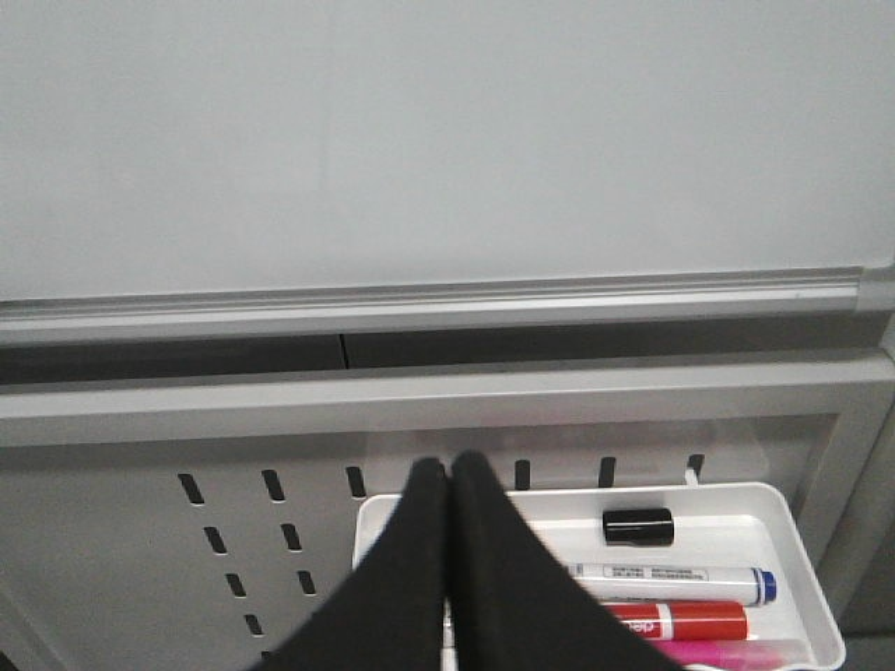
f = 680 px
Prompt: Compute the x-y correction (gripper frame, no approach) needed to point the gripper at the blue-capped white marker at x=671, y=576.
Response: 0.096 meters to the right and 0.137 meters down

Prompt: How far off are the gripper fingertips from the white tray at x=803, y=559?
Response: roughly 0.238 meters

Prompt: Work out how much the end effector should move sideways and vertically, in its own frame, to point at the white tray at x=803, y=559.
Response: 0.149 meters to the right and 0.126 meters down

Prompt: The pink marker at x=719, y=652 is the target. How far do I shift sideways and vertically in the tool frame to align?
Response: 0.108 meters to the right and 0.150 meters down

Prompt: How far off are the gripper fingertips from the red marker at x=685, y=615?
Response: roughly 0.213 meters

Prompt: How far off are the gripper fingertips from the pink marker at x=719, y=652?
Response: roughly 0.216 meters

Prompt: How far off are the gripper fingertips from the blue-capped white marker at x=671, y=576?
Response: roughly 0.219 meters

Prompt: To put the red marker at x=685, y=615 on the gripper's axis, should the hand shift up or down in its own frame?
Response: down

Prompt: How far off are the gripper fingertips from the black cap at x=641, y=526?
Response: roughly 0.230 meters

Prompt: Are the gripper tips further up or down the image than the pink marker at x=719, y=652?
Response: up

